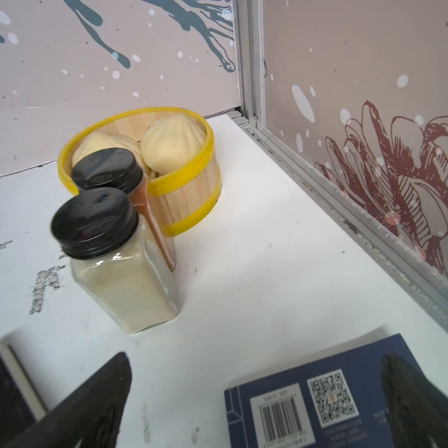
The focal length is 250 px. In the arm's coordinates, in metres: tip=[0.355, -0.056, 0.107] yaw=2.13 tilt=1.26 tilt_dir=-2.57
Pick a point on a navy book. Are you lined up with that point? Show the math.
Navy book: at (319, 403)
Spot straight below the gripper: (260, 418)
Error right in the picture ≈ 0.037 m
Error up in the picture ≈ 0.006 m
Picture right, in the arm's axes = (cos(yaw), sin(yaw)) = (cos(2.13), sin(2.13)) = (-0.531, 0.848)
Picture up, in the arm's axes = (-sin(yaw), cos(yaw)) = (-0.848, -0.531)
Move = error right × picture right + error up × picture up = 0.037 × (-0.531, 0.848) + 0.006 × (-0.848, -0.531) = (-0.025, 0.028) m
Goal = tip + move = (0.355, -0.056) + (-0.025, 0.028) = (0.330, -0.028) m
Length of the move = √((-0.025)² + 0.028²) = 0.038 m
Lined up (within 0.02 m)? 0.038 ≥ 0.02, so no
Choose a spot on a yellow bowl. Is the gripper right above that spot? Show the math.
Yellow bowl: at (184, 192)
Spot straight below the gripper: (260, 418)
Error right in the picture ≈ -0.073 m
Error up in the picture ≈ 0.162 m
Picture right, in the arm's axes = (cos(yaw), sin(yaw)) = (cos(2.13), sin(2.13)) = (-0.531, 0.848)
Picture up, in the arm's axes = (-sin(yaw), cos(yaw)) = (-0.848, -0.531)
Move = error right × picture right + error up × picture up = -0.073 × (-0.531, 0.848) + 0.162 × (-0.848, -0.531) = (-0.099, -0.148) m
Goal = tip + move = (0.355, -0.056) + (-0.099, -0.148) = (0.256, -0.204) m
Length of the move = √((-0.099)² + (-0.148)²) = 0.178 m
Lined up (within 0.02 m)? 0.178 ≥ 0.02, so no
